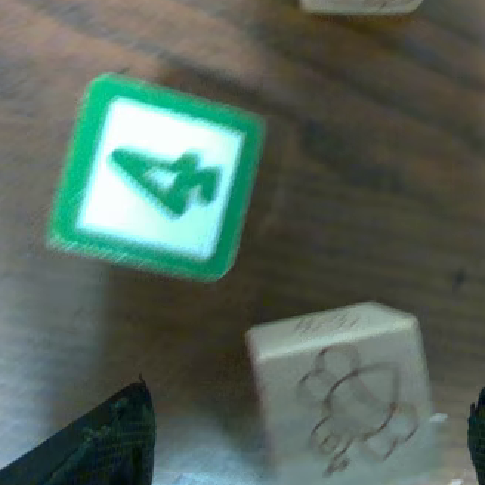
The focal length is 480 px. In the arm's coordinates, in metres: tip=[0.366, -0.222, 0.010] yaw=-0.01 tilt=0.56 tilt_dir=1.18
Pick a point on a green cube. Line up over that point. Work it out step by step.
Green cube: at (157, 179)
Spot straight below the gripper: (310, 411)
Error right in the image ≈ -0.029 m
Error up in the image ≈ 0.043 m
Image right, in the arm's axes = (cos(yaw), sin(yaw)) = (cos(-0.01), sin(-0.01)) = (1.000, -0.010)
Image up, in the arm's axes = (-sin(yaw), cos(yaw)) = (0.010, 1.000)
Move = error right × image right + error up × image up = -0.029 × (1.000, -0.010) + 0.043 × (0.010, 1.000) = (-0.029, 0.043) m
Target = tip + move = (0.366, -0.222) + (-0.029, 0.043) = (0.337, -0.179) m
Length of the move = √((-0.029)² + 0.043²) = 0.052 m
Lined up to begin with (within 0.02 m)? 0.052 ≥ 0.02, so no
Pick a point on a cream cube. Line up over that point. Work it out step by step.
Cream cube: at (348, 2)
Spot straight below the gripper: (310, 411)
Error right in the image ≈ 0.011 m
Error up in the image ≈ 0.092 m
Image right, in the arm's axes = (cos(yaw), sin(yaw)) = (cos(-0.01), sin(-0.01)) = (1.000, -0.010)
Image up, in the arm's axes = (-sin(yaw), cos(yaw)) = (0.010, 1.000)
Move = error right × image right + error up × image up = 0.011 × (1.000, -0.010) + 0.092 × (0.010, 1.000) = (0.012, 0.092) m
Target = tip + move = (0.366, -0.222) + (0.012, 0.092) = (0.378, -0.130) m
Length of the move = √(0.012² + 0.092²) = 0.093 m
Lined up to begin with (within 0.02 m)? 0.093 ≥ 0.02, so no
